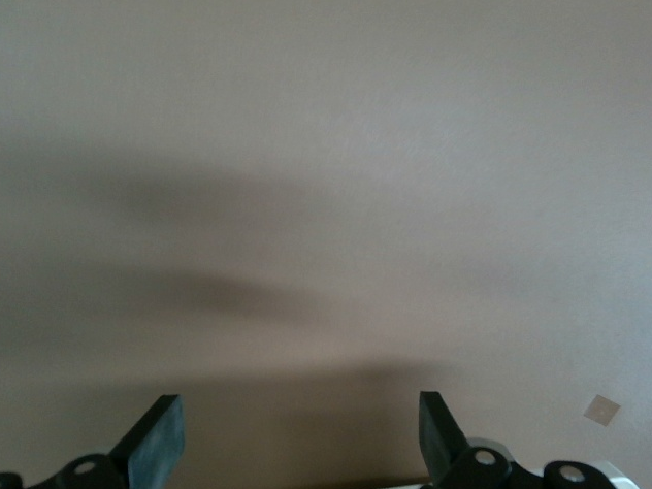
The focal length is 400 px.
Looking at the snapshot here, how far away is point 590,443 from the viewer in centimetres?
35.6

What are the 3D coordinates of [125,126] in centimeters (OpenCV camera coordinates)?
(-13.0, -7.6, 25.8)

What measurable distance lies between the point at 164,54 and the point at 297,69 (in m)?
0.084

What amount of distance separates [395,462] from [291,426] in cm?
9.8

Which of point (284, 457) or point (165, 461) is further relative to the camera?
point (284, 457)

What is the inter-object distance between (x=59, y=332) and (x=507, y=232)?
33.6 cm

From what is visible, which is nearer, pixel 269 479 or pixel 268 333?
pixel 268 333

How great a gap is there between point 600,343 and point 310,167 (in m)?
0.287

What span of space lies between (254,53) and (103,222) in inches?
5.92

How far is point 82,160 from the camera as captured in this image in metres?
0.259

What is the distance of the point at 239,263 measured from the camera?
0.286 m

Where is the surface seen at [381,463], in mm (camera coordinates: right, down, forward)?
(47, 187, 335)

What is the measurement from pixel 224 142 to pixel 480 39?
188 millimetres

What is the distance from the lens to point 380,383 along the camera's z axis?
319 millimetres

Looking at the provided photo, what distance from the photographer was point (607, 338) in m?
0.335

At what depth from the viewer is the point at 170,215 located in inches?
10.76

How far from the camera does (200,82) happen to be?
10.16 inches

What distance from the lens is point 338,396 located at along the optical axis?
1.040ft

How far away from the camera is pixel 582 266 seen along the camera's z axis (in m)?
0.318

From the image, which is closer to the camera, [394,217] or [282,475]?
[394,217]

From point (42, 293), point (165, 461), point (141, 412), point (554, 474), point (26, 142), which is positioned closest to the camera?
point (554, 474)

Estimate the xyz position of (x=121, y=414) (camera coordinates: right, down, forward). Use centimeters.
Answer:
(-15.5, 12.9, 29.9)

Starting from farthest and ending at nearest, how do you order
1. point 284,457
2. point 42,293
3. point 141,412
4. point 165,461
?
point 284,457, point 141,412, point 42,293, point 165,461
